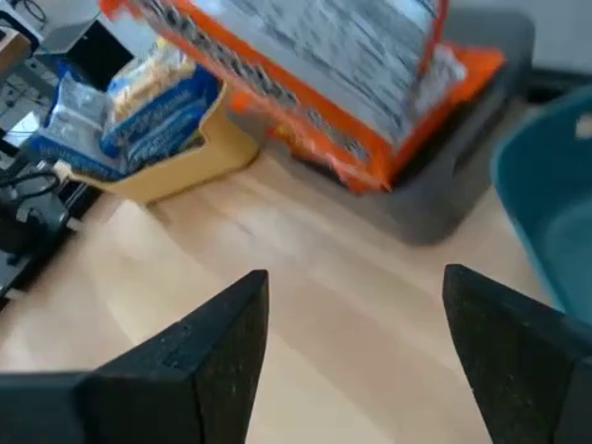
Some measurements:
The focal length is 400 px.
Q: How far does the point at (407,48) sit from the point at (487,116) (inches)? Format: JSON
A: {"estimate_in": 2.6}
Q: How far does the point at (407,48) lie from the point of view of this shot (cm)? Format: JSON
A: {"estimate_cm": 18.2}
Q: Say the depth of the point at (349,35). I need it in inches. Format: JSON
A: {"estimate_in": 6.8}
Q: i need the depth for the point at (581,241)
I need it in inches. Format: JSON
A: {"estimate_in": 8.8}
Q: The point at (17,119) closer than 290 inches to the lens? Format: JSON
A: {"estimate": true}
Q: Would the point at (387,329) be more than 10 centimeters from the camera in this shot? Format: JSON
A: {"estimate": true}
